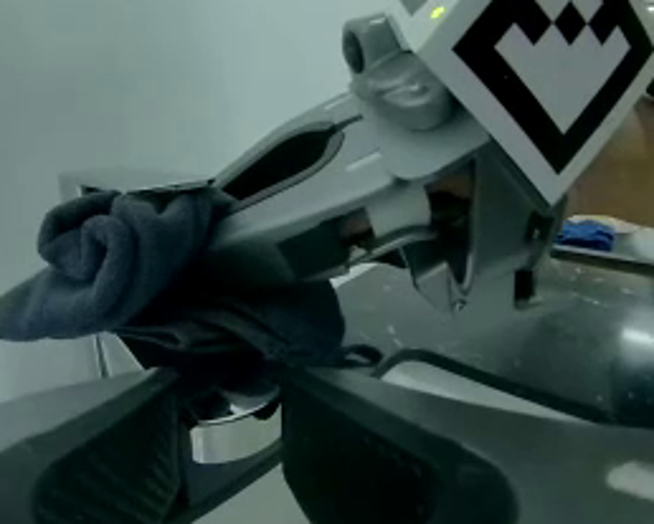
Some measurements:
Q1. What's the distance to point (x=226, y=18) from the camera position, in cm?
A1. Close to 26.5 centimetres.

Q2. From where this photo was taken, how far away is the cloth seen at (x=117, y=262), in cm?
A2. About 10.5 centimetres.

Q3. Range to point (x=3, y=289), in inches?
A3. The depth is 7.1 inches.

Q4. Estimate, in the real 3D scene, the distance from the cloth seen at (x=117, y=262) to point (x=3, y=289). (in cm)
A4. Around 15.0 centimetres, point to point.

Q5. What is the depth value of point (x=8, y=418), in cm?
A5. 6.4 centimetres from the camera.

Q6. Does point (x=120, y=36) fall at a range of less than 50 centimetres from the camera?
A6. yes

